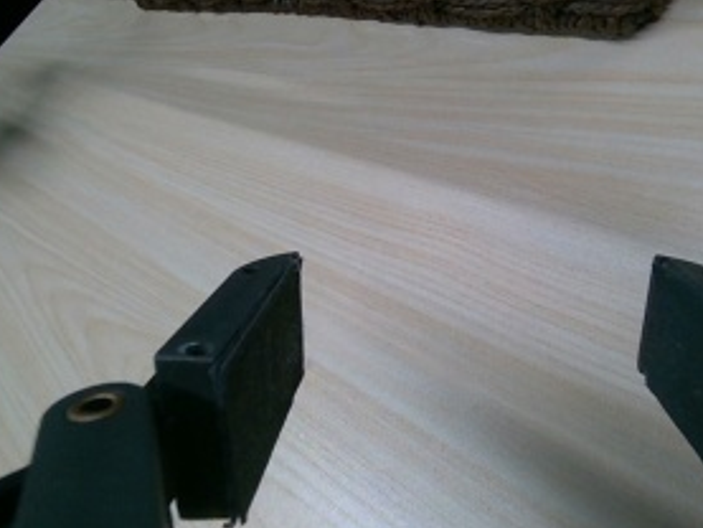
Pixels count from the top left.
What's the camera's distance to the spot at pixel (265, 343)?
82 mm.

Identify the one closer to the camera: the spot at pixel (6, 196) or the spot at pixel (666, 77).
The spot at pixel (666, 77).

I'm wondering how far the spot at pixel (265, 343) is from the spot at pixel (216, 402).
14 mm.

If I'm looking through this camera, how far away is the table located at (491, 199)?
162 mm.

Where along the depth axis is the spot at pixel (336, 21), counting from the camera?
261 mm.

i need the depth for the spot at pixel (216, 402)
69 mm.

